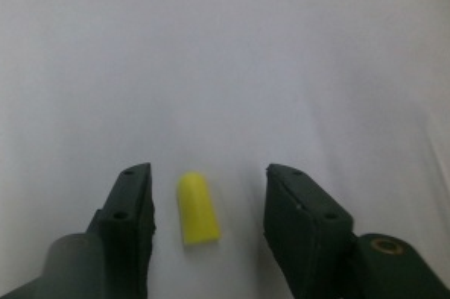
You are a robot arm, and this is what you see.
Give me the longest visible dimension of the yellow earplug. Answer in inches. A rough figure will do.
1
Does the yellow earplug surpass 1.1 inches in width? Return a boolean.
false
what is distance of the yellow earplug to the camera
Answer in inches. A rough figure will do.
4
